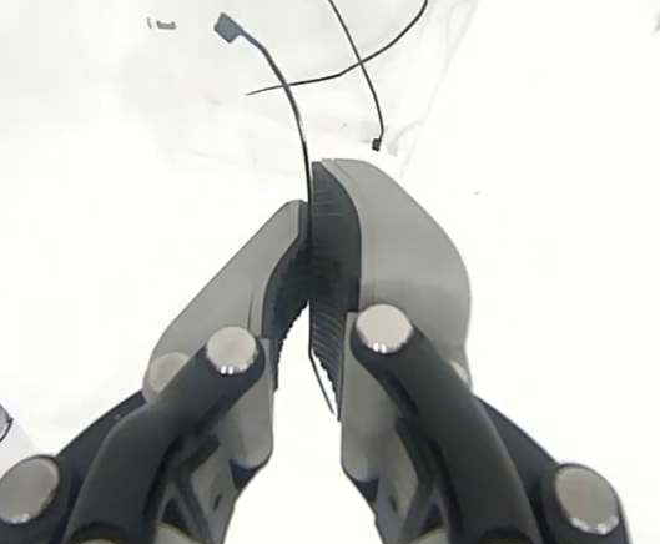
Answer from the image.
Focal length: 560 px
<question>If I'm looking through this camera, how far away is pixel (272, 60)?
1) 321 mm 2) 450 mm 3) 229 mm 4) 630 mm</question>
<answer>3)</answer>
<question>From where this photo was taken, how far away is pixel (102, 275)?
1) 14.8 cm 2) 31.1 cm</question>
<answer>2)</answer>
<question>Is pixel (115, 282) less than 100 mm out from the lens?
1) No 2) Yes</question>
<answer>1)</answer>
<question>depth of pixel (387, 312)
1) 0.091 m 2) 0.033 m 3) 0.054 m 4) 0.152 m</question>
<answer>1)</answer>
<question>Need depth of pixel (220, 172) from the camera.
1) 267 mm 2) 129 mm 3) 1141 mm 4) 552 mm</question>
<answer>1)</answer>
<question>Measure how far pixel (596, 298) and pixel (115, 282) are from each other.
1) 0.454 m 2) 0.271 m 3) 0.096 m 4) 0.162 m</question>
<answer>2)</answer>
